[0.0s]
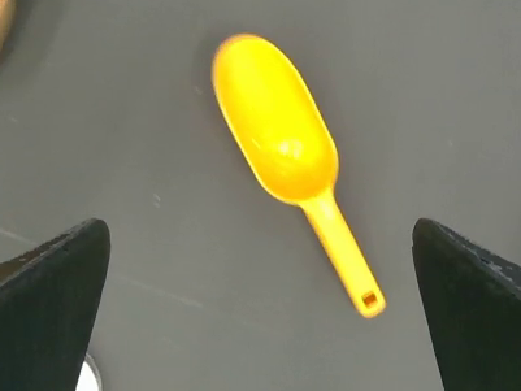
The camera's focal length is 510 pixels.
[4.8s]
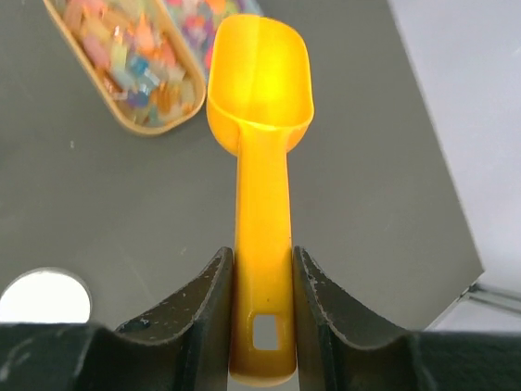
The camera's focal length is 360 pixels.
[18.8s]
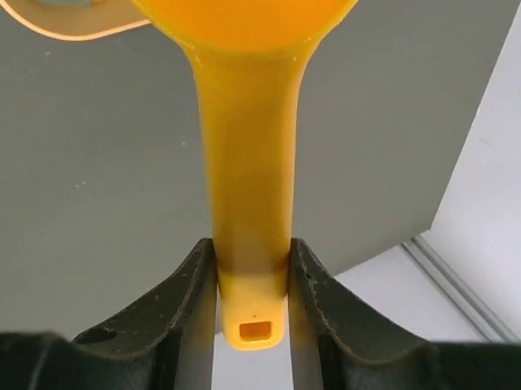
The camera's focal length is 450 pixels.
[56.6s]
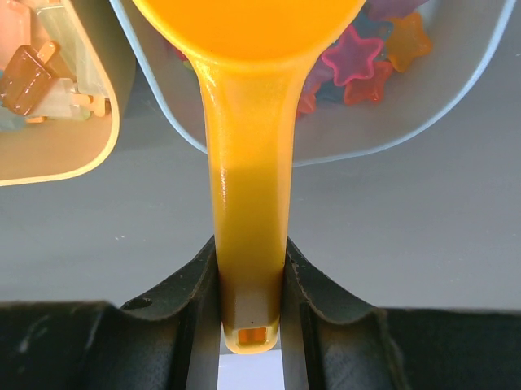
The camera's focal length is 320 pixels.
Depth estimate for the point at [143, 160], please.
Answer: Roughly 17.4 cm.
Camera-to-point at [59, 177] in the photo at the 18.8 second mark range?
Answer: I'd say 33.6 cm.
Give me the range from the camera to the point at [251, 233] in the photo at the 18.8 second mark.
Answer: It's 11.9 cm away.
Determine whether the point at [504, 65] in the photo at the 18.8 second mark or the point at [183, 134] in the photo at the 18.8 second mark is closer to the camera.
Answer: The point at [183, 134] in the photo at the 18.8 second mark is nearer the lens.
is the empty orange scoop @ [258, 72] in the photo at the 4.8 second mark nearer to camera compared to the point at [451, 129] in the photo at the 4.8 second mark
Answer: yes
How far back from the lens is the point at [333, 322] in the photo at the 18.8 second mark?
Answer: The depth is 8.1 cm.
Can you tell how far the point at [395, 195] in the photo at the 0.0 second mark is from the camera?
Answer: The depth is 42.3 cm.
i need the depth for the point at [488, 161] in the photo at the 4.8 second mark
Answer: That's 56.0 cm.
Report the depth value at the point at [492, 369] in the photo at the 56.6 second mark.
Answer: 3.0 cm.
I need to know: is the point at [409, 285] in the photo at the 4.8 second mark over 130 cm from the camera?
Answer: no
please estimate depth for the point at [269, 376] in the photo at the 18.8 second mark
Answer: It's 62.9 cm away.
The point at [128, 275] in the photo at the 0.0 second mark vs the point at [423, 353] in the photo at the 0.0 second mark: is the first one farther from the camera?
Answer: no
